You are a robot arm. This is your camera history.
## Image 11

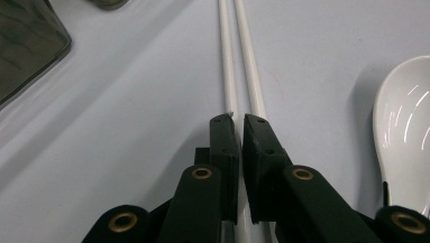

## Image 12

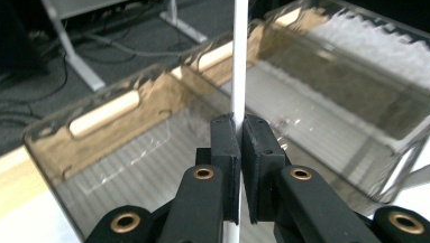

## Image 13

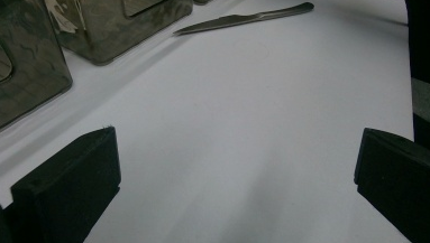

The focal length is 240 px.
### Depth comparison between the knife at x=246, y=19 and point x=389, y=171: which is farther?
The knife at x=246, y=19

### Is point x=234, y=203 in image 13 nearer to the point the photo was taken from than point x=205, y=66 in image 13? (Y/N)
Y

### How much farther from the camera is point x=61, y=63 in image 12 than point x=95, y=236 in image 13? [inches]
53.3 in

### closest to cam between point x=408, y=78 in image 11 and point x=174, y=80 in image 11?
Point x=408, y=78 in image 11

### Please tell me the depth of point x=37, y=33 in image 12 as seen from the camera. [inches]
59.8 in

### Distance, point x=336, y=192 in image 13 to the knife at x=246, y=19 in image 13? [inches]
9.0 in

